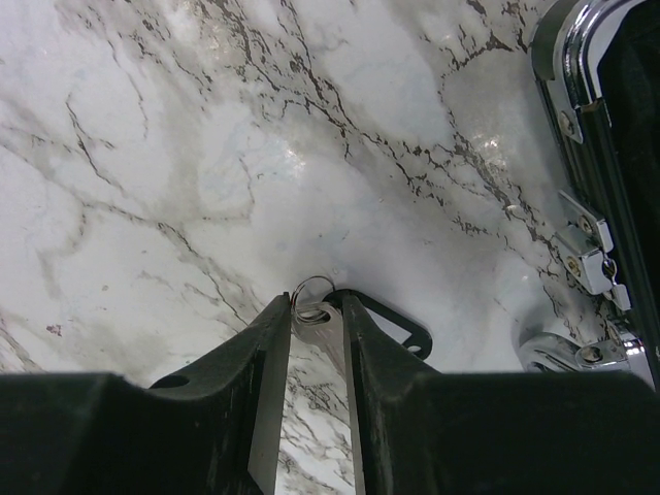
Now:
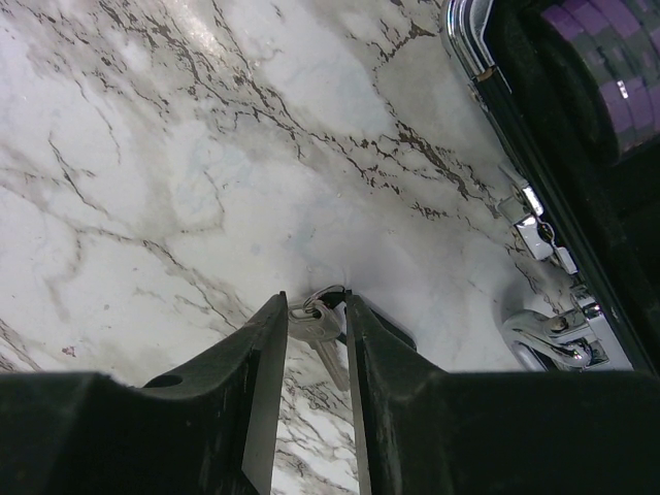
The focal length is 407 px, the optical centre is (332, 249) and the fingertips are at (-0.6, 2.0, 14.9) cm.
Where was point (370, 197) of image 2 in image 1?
[413, 205]
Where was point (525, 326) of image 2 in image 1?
[550, 350]
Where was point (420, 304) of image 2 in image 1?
[441, 316]
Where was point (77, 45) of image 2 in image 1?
[117, 3]
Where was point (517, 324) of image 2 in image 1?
[540, 346]
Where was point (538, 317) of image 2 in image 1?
[567, 343]
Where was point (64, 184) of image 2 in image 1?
[77, 152]
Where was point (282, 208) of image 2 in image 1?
[317, 206]
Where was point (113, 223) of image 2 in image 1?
[128, 201]
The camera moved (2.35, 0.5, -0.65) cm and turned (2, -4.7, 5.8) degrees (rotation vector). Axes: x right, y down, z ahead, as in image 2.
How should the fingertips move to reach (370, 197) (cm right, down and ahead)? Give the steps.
Same point in image 1: (413, 205)
Lens distortion: small
With the camera's turn undone = (413, 205) rotated by (-2, 4.7, -5.8) degrees = (444, 209)
Shift in x = 444 - 370 = 74 px
Pixels from centre = 444 - 332 = 112 px
Depth = (focal length * move right - pixels from centre * move ahead) / shift = (407 * 2.35 - 112 * (-0.65)) / 74 = (956.45 - (-72.8)) / 74 = 1029.25 / 74 = 13.9 cm
Right of the camera = (x - centre x) * depth / focal length = (370 - 332) * 13.9 / 407 = 1.3 cm
Down from the camera = (y - centre y) * depth / focal length = (197 - 249) * 13.9 / 407 = -1.8 cm
From the fingertips = (right, down, depth) - fingertips = (1.3, -1.8, 13.9) - (-0.6, 2.0, 14.9) = (1.9, -3.8, -1.0) cm
Between the fingers? no
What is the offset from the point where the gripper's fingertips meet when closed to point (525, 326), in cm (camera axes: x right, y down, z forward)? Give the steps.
Same point in image 1: (550, 350)
Lens distortion: small
With the camera's turn undone = (550, 350) rotated by (-2, 4.7, -5.8) degrees = (608, 345)
Shift in x = 608 - 525 = 83 px
Pixels from centre = 608 - 332 = 276 px
Depth = (focal length * move right - pixels from centre * move ahead) / shift = (407 * 2.35 - 276 * (-0.65)) / 83 = (956.45 - (-179.4)) / 83 = 1135.85 / 83 = 13.7 cm
Right of the camera = (x - centre x) * depth / focal length = (525 - 332) * 13.7 / 407 = 6.5 cm
Down from the camera = (y - centre y) * depth / focal length = (326 - 249) * 13.7 / 407 = 2.6 cm
From the fingertips = (right, down, depth) - fingertips = (6.5, 2.6, 13.7) - (-0.6, 2.0, 14.9) = (7.1, 0.6, -1.2) cm
Between the fingers? no
